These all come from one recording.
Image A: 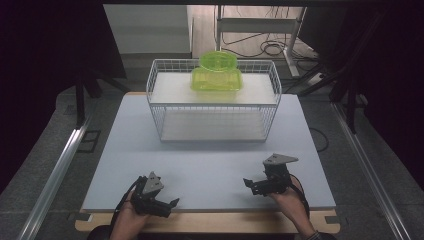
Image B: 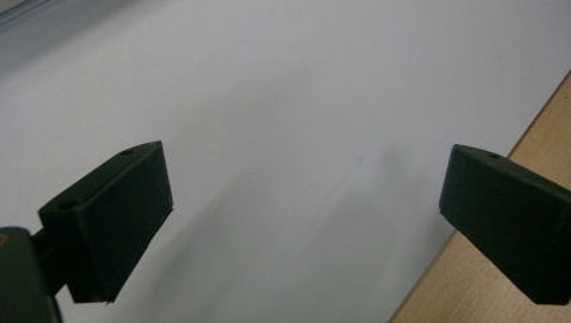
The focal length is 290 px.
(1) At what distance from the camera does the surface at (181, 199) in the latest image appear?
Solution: 12.2 cm.
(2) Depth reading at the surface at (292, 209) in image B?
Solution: 12.0 cm.
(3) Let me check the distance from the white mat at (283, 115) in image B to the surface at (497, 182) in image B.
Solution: 9.2 cm.
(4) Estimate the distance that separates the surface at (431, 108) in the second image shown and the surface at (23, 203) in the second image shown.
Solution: 18.8 cm.
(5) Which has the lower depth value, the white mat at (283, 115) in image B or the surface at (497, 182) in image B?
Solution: The surface at (497, 182) in image B.
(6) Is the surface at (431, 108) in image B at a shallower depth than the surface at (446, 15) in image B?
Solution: Yes.
